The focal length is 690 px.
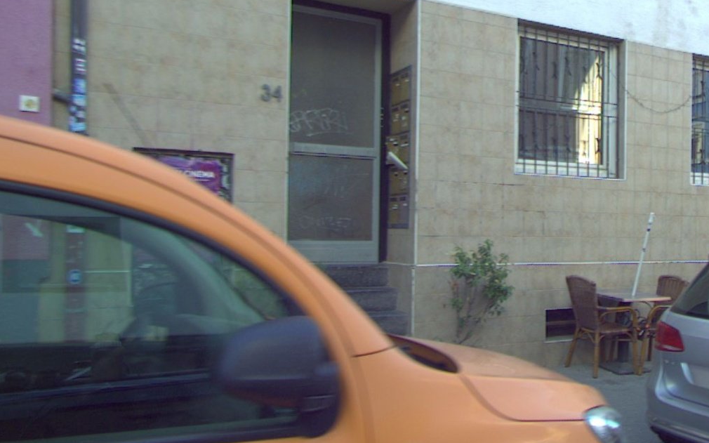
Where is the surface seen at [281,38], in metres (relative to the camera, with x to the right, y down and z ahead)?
(-0.60, -1.51, 6.12)

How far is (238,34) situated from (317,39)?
3.66ft

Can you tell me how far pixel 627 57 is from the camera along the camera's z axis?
7111 millimetres

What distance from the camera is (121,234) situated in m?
1.62

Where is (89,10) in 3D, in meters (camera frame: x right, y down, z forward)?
(-1.83, -1.44, 5.26)

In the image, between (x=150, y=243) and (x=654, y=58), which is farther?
(x=654, y=58)

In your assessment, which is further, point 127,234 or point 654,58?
point 654,58

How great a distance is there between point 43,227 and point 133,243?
170 millimetres

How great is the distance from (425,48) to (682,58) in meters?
3.32

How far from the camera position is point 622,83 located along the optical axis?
712cm

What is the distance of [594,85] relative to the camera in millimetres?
7300

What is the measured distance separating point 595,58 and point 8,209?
6881mm

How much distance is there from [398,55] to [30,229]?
5.43 m

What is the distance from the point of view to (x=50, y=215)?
157 centimetres

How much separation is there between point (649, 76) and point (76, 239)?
7.02 m

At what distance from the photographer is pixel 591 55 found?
282 inches

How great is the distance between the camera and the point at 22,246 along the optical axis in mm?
1530

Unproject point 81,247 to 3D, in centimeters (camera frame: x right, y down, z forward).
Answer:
(-56, 5, 157)

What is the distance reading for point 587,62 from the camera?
23.7 ft

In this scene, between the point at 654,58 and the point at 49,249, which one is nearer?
the point at 49,249

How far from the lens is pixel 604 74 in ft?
23.7
